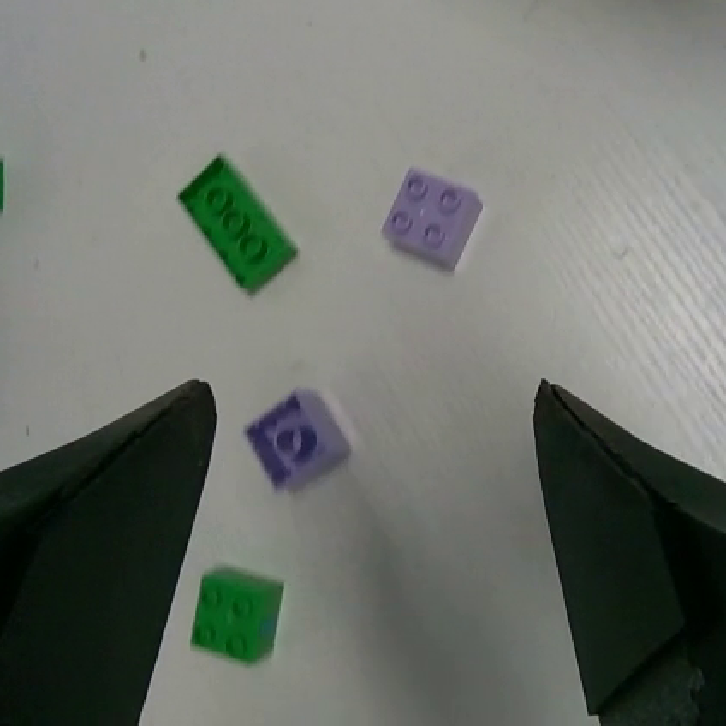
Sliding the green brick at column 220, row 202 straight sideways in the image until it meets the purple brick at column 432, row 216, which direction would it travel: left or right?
right
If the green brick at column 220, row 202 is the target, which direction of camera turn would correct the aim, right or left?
left
